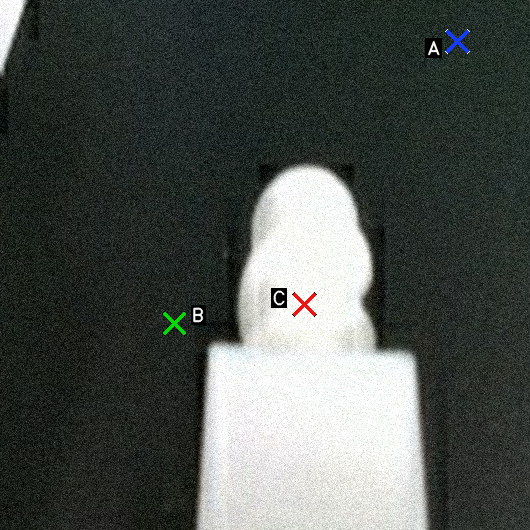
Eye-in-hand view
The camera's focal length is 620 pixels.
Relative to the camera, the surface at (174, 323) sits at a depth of 5 inches.
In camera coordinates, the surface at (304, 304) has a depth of 4 inches.
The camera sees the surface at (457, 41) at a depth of 6 inches.
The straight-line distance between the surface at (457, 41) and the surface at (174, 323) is 3 inches.
